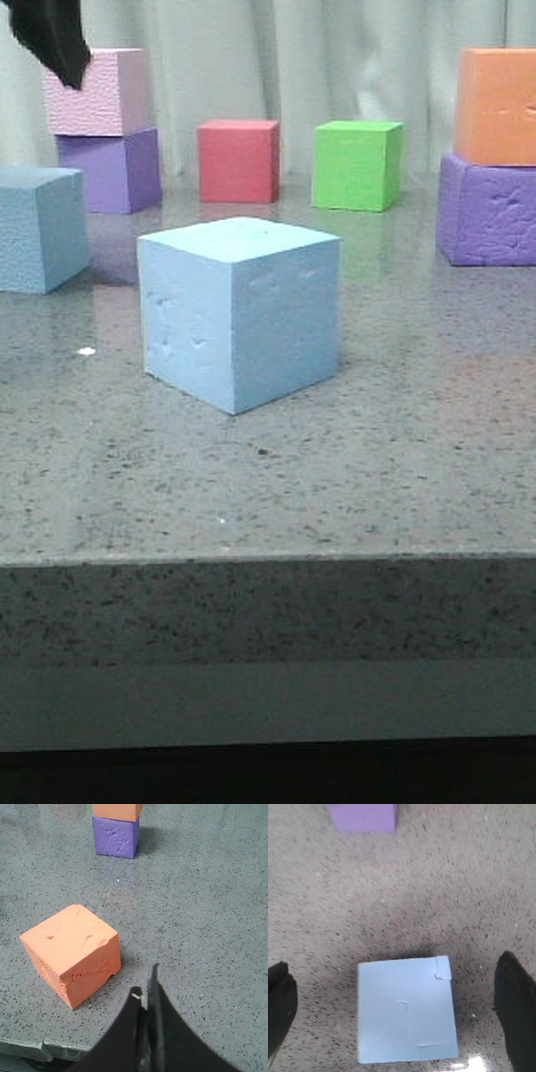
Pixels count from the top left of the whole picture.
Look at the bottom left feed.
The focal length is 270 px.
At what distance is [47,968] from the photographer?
0.234m

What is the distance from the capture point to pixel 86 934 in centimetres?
24.4

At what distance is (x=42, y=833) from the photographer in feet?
1.552

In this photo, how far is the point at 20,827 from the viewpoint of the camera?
48.7 cm

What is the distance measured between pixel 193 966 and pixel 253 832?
31.6 centimetres

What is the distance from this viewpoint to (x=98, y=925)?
0.251 metres

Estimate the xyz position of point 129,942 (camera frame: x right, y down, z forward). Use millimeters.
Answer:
(-5, 5, 315)

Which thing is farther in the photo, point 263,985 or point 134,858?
point 134,858

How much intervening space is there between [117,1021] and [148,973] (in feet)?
0.664

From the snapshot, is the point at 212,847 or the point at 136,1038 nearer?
the point at 136,1038

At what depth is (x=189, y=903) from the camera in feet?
1.170

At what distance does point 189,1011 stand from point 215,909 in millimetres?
148

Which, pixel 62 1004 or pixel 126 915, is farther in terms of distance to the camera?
pixel 126 915

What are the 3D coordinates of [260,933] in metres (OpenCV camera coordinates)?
(0.148, -0.005, 0.321)

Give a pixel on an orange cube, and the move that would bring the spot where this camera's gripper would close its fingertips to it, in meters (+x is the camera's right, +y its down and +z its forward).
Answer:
[70, 952], offset (-0.059, -0.017, 0.114)

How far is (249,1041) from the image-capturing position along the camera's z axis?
0.241 m

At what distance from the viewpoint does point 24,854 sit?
1.420 ft

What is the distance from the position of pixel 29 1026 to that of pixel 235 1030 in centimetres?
18.5
